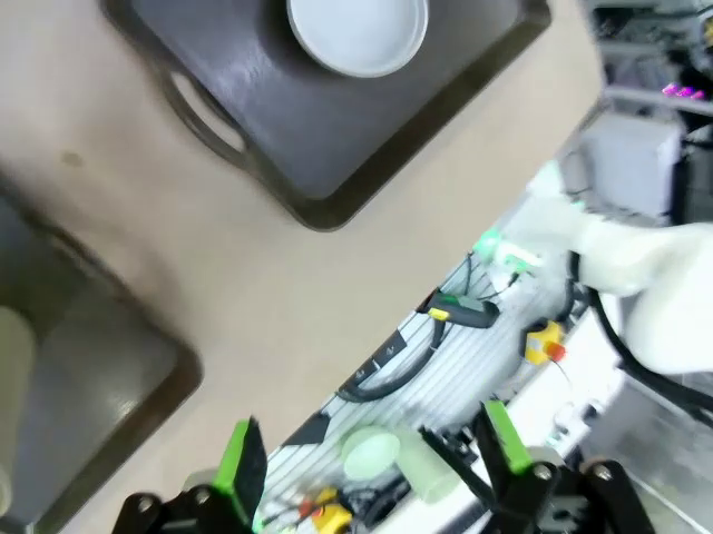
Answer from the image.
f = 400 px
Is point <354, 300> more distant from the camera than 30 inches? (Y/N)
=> N
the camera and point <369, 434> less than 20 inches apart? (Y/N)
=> N
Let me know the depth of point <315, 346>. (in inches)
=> Approx. 16.3 inches
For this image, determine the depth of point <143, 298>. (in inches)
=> Approx. 12.2 inches
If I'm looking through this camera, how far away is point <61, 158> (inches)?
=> Approx. 9.4 inches
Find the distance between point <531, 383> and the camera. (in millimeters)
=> Approx. 843 millimeters
